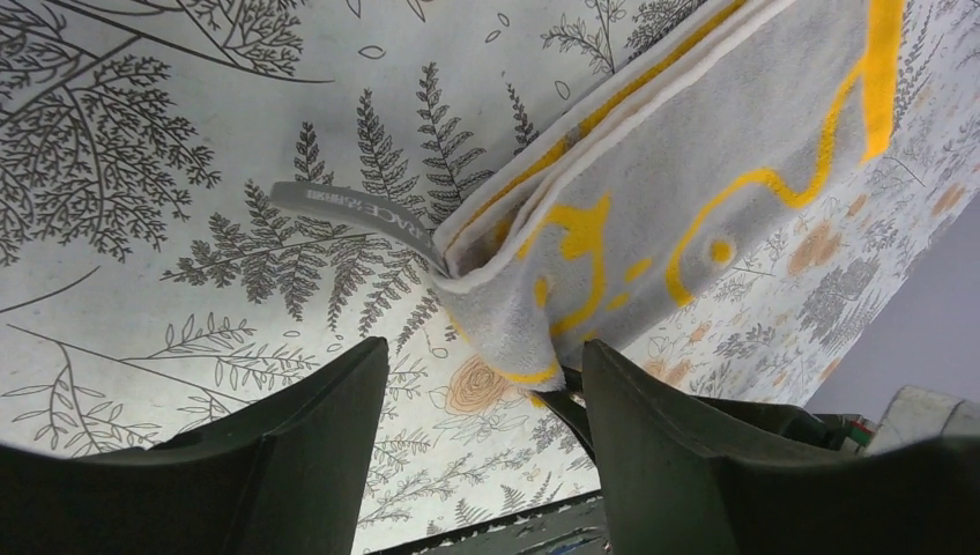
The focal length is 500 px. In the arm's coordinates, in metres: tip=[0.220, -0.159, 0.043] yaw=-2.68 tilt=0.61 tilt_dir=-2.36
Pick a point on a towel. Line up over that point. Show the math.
Towel: at (740, 121)
Spot straight below the gripper: (427, 282)
Gap right in the image ~ 0.154 m
Gap up in the image ~ 0.025 m
Image right, in the arm's axes = (cos(yaw), sin(yaw)) = (cos(-2.68), sin(-2.68)) = (-0.895, -0.445)
Image up, in the arm's axes = (-sin(yaw), cos(yaw)) = (0.445, -0.895)
Move = gap right * image right + gap up * image up = 0.154 * (-0.895, -0.445) + 0.025 * (0.445, -0.895) = (-0.127, -0.091) m
Target = tip + move = (0.220, -0.159) + (-0.127, -0.091) = (0.093, -0.250) m
Length of the move = sqrt((-0.127)**2 + (-0.091)**2) = 0.156 m
Lined up already (within 0.02 m)? 0.156 >= 0.02, so no
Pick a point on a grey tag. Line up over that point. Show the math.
Grey tag: at (335, 202)
Spot straight below the gripper: (427, 282)
Gap right in the image ~ -0.025 m
Gap up in the image ~ 0.039 m
Image right, in the arm's axes = (cos(yaw), sin(yaw)) = (cos(-2.68), sin(-2.68)) = (-0.895, -0.445)
Image up, in the arm's axes = (-sin(yaw), cos(yaw)) = (0.445, -0.895)
Move = gap right * image right + gap up * image up = -0.025 * (-0.895, -0.445) + 0.039 * (0.445, -0.895) = (0.040, -0.024) m
Target = tip + move = (0.220, -0.159) + (0.040, -0.024) = (0.260, -0.183) m
Length of the move = sqrt(0.040**2 + (-0.024)**2) = 0.047 m
Lined up already (within 0.02 m)? 0.047 >= 0.02, so no
